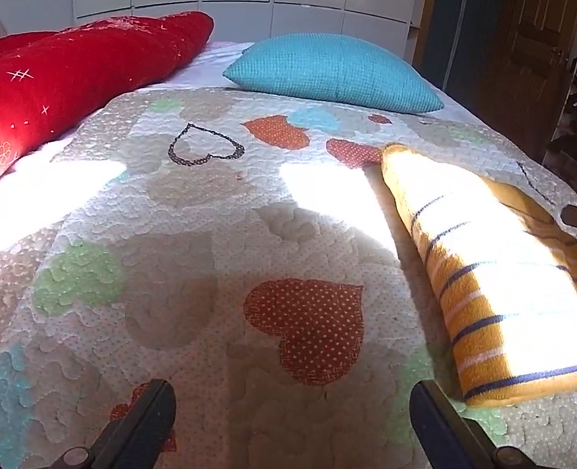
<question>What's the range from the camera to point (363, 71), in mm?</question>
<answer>624</answer>
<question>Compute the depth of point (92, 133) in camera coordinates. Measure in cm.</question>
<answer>47.8</answer>
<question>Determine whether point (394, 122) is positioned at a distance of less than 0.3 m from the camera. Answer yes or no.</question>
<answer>No.</answer>
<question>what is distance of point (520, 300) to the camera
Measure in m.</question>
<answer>0.198</answer>
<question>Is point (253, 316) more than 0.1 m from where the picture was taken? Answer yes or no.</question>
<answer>Yes.</answer>
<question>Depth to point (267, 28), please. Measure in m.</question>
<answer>1.875</answer>
